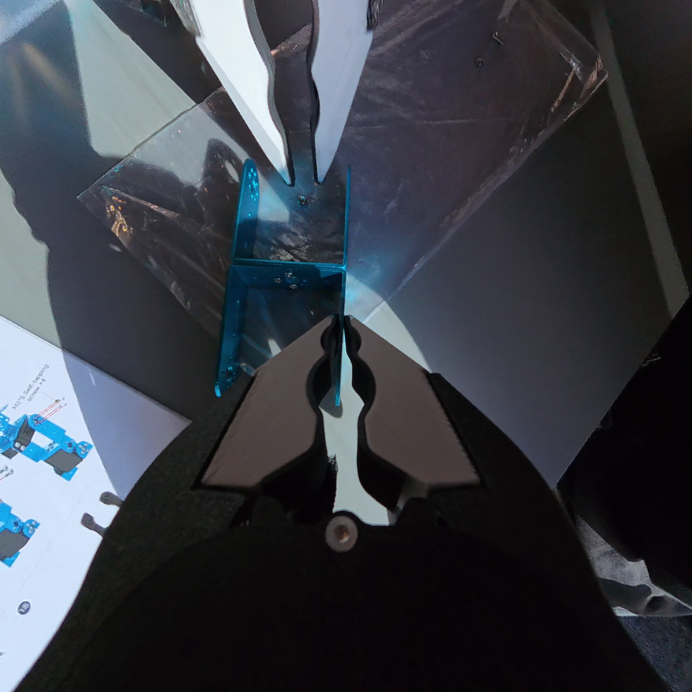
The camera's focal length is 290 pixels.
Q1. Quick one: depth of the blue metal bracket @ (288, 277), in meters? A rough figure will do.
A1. 0.15 m

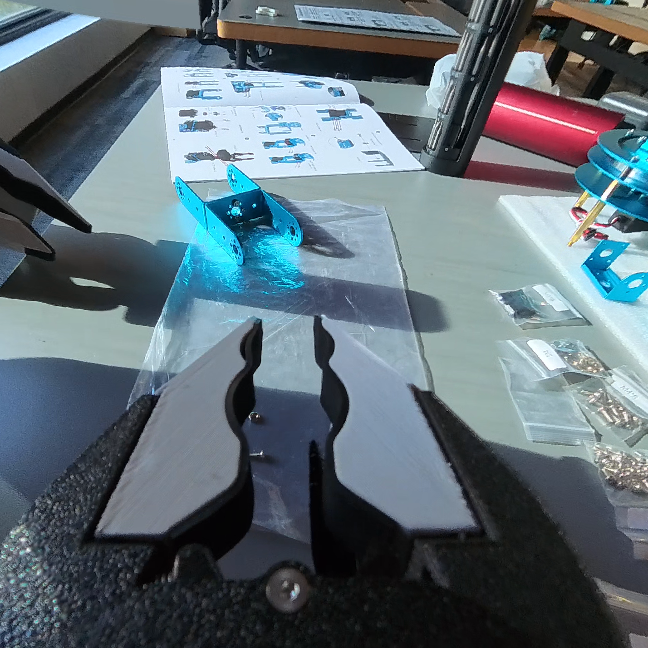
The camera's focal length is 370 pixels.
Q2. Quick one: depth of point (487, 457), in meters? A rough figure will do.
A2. 0.08 m

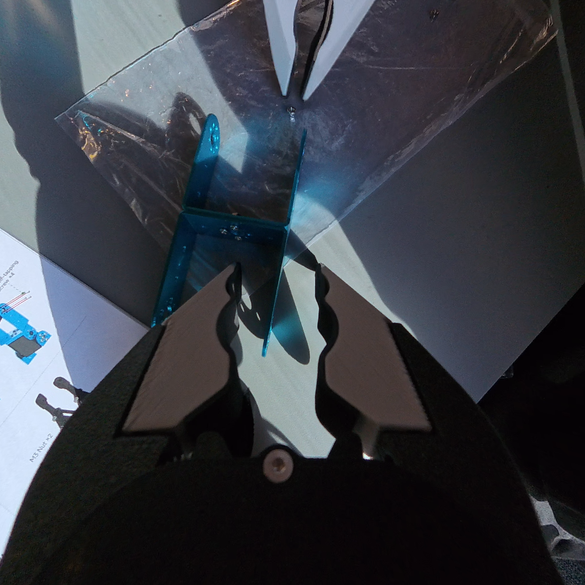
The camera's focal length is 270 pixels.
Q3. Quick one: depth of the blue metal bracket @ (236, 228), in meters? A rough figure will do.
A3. 0.14 m

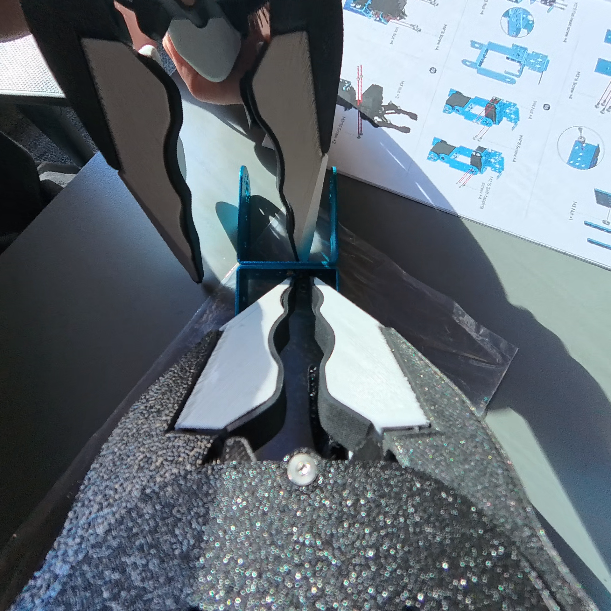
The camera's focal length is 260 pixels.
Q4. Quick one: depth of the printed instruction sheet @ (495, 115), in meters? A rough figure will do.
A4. 0.18 m

